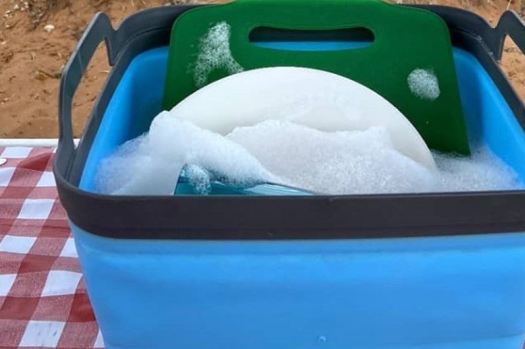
Question: Give me the depth of the white plate at (299,105).
Answer: around 31.1 inches

Question: Give me the depth of the green cutting board at (329,22).
Answer: around 34.9 inches

Question: Give me the depth of the cutting board handle hole at (311,38).
Answer: around 35.8 inches

Question: Give me the depth of the point at (47,213).
Answer: around 40.2 inches

Question: Give me the depth of the point at (220,261).
Answer: around 25.9 inches

Question: Give me the depth of the point at (491,218).
Answer: around 25.6 inches

